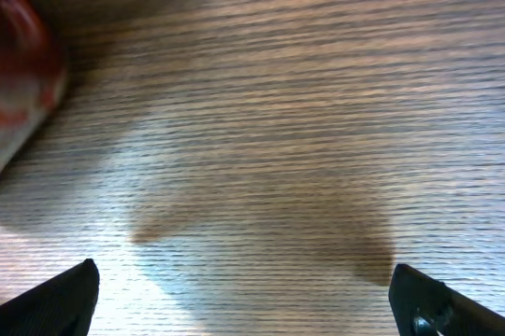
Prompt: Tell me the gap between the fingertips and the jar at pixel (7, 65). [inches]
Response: 3.4 inches

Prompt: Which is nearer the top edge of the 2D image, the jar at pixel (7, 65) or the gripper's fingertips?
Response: the jar at pixel (7, 65)

